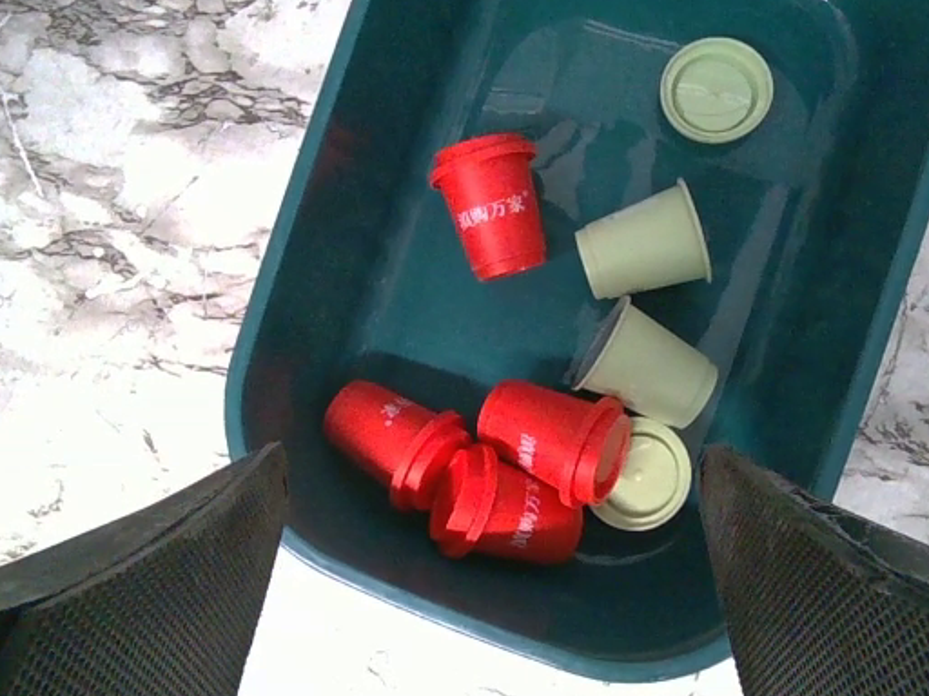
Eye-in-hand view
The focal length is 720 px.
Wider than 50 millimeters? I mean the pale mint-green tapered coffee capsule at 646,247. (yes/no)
No.
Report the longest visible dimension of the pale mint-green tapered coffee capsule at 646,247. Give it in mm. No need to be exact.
37
